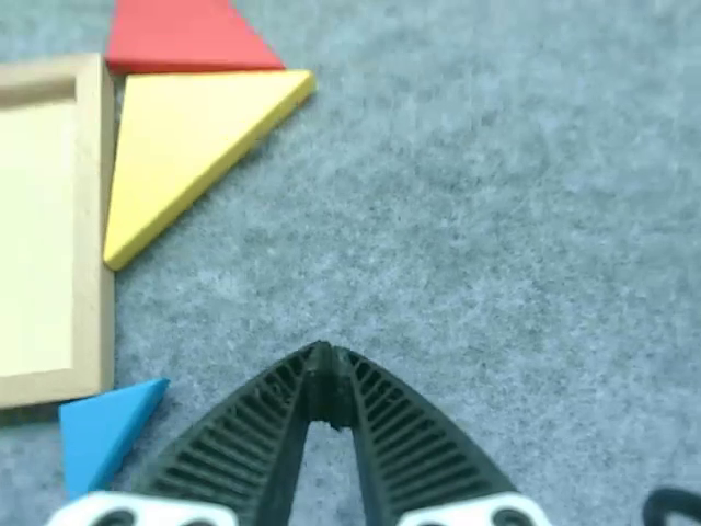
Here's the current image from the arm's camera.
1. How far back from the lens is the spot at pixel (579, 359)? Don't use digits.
one hundred fifty-seven millimetres
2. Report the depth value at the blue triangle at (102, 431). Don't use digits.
one hundred forty-nine millimetres
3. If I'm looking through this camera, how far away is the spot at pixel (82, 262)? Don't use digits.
one hundred sixty-two millimetres
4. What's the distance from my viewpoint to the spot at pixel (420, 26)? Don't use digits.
one hundred eighty-four millimetres
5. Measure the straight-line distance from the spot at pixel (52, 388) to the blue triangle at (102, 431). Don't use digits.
twenty-three millimetres
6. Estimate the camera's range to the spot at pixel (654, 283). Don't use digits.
one hundred sixty millimetres
